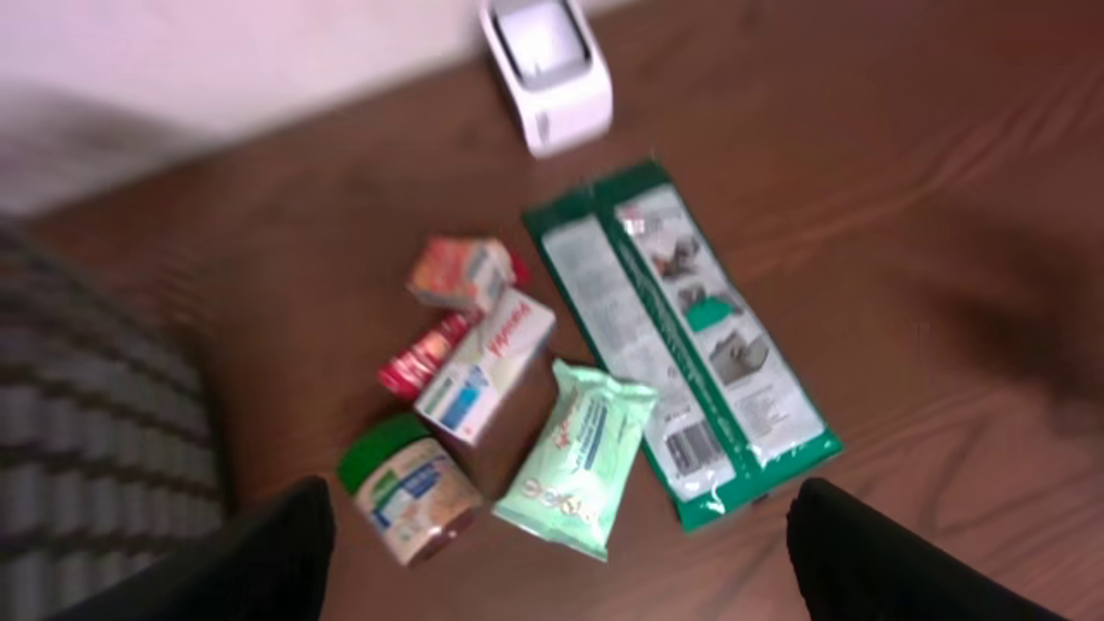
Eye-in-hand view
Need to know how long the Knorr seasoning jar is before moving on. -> 3.6 inches
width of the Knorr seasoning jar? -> 2.5 inches
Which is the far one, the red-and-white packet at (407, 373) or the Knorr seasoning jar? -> the red-and-white packet
